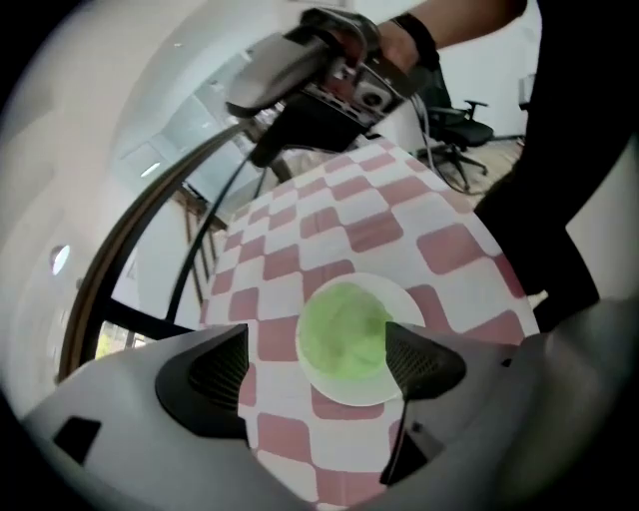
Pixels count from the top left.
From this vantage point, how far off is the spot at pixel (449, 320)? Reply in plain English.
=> The depth of the spot at pixel (449, 320) is 128 mm.
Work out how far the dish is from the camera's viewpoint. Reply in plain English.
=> As far as I can tell, the dish is 123 mm from the camera.
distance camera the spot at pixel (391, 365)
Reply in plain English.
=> Seen from the camera, the spot at pixel (391, 365) lies at a depth of 73 mm.
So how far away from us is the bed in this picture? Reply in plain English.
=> I don't see any bed in this image.
